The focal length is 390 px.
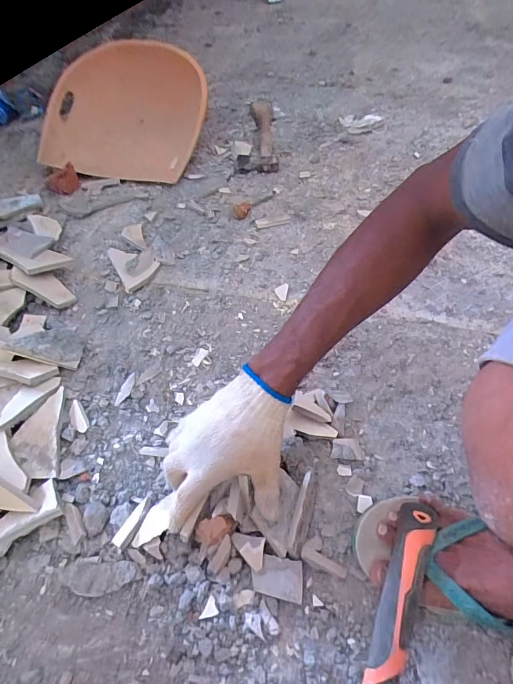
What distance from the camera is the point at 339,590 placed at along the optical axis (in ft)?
1.412

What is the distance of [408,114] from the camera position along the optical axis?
111.3 centimetres

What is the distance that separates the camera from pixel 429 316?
671mm

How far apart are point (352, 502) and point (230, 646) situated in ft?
0.668

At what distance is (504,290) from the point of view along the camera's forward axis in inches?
27.99

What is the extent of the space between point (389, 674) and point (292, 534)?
5.79 inches

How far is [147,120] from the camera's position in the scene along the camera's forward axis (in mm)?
933

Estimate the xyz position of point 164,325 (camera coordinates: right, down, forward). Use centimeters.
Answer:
(-15.3, -2.7, 64.9)

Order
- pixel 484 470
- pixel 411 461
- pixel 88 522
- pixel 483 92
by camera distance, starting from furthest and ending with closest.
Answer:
1. pixel 483 92
2. pixel 411 461
3. pixel 88 522
4. pixel 484 470

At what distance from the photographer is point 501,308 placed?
0.681 meters

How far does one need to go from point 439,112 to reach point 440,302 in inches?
29.64

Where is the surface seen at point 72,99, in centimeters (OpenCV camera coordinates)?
(-41.5, -54.6, 87.7)

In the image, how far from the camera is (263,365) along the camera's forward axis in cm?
40.8

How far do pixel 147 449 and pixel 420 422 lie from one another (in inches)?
14.94

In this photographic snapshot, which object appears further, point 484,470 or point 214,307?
point 214,307

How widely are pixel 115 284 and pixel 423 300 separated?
544mm

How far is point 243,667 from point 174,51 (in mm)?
1002

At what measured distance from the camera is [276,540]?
43.9cm

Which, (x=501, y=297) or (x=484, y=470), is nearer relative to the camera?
(x=484, y=470)

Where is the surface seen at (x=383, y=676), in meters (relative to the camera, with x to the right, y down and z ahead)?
(0.114, 0.301, 0.351)

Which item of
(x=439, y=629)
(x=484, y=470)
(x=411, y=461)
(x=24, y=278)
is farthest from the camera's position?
(x=24, y=278)

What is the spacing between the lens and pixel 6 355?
57.6 cm
